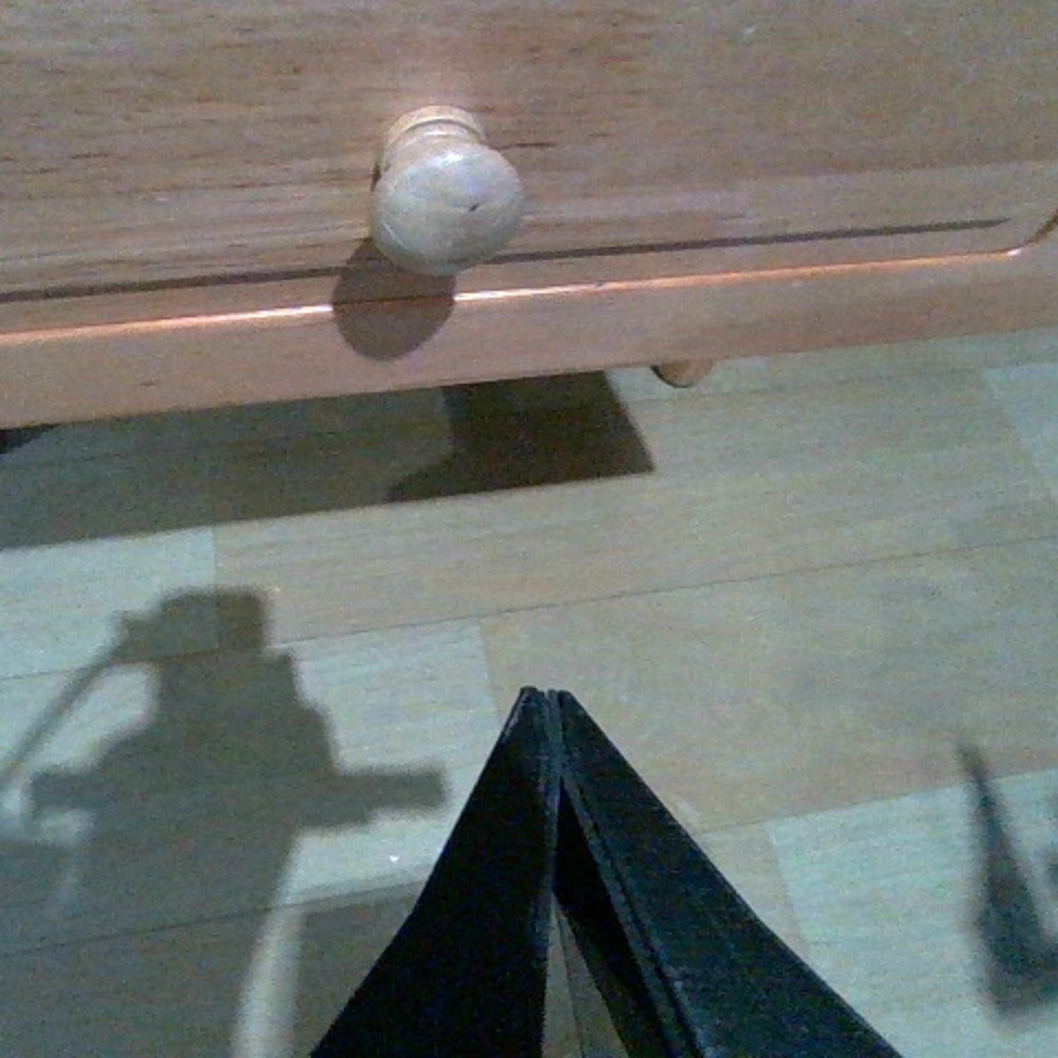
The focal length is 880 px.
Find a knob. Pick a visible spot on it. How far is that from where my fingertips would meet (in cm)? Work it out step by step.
Where the fingertips would meet: pixel (537, 727), depth ≈ 10.2 cm
Knob: pixel (446, 195), depth ≈ 14.0 cm
Ahead = object depth - fingertip depth = 14.0 - 10.2 = 3.8 cm
Right of the fingertips ≈ -1.1 cm
Down from the fingertips ≈ -7.7 cm
Straight-line distance = sqrt(ahead^2 + right^2 + down^2) = sqrt(3.8^2 + (-1.1)^2 + (-7.7)^2) = 8.7 cm
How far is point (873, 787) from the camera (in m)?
0.47
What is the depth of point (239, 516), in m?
0.52
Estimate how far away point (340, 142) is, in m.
0.15
